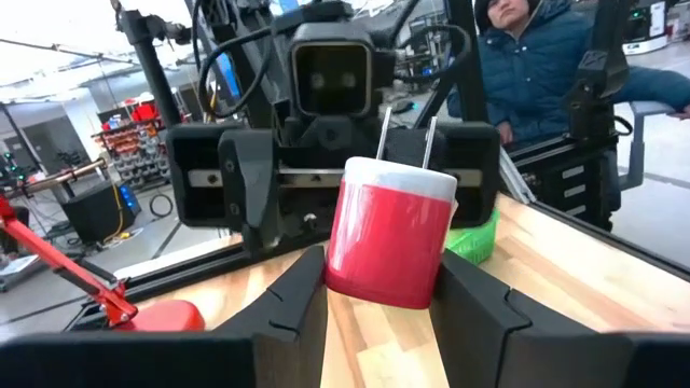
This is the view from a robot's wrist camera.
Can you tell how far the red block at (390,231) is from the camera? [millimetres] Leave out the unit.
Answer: 81
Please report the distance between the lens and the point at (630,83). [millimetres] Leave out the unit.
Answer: 1071
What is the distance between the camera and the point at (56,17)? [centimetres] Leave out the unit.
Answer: 392.2
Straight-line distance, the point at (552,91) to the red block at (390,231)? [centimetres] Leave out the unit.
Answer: 140.6
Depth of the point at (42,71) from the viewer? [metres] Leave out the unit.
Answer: 4.032
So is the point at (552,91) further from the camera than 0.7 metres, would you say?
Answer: yes
